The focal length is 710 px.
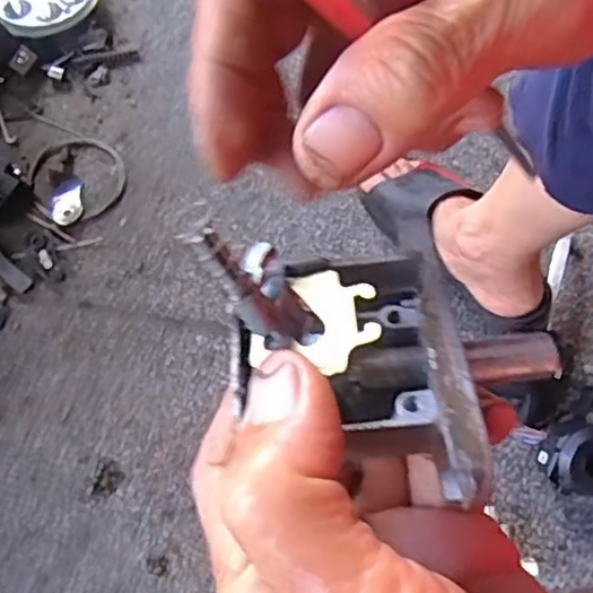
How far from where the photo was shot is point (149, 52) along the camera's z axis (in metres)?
0.84

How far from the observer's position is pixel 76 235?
28.98 inches

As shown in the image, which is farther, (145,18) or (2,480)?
(145,18)

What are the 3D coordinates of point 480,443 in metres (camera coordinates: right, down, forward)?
(0.035, 0.028, 0.135)

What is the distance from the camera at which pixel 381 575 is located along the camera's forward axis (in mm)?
122

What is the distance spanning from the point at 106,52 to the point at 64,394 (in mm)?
416

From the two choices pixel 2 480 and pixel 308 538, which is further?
pixel 2 480

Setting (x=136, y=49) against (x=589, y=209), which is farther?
(x=136, y=49)

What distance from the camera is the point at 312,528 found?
12.2 cm

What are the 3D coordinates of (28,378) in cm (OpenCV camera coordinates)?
(-25.3, 7.7, 67.4)

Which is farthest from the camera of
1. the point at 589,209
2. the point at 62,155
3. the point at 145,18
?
the point at 145,18

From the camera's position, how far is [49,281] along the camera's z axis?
712 mm

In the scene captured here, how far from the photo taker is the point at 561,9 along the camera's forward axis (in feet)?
0.43

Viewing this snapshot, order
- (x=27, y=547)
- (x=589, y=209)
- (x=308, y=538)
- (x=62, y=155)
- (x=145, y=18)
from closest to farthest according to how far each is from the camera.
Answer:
1. (x=308, y=538)
2. (x=589, y=209)
3. (x=27, y=547)
4. (x=62, y=155)
5. (x=145, y=18)

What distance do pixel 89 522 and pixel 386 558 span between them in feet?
1.80

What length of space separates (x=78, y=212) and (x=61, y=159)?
0.240 feet

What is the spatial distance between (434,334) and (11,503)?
57.9 cm

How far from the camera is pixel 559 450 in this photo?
23.43 inches

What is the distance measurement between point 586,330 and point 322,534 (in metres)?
0.63

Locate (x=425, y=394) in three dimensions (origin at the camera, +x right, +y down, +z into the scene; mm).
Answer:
(27, 20, 148)

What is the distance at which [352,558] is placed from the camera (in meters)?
0.12

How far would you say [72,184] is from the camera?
2.488ft

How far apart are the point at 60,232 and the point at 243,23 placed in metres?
0.63
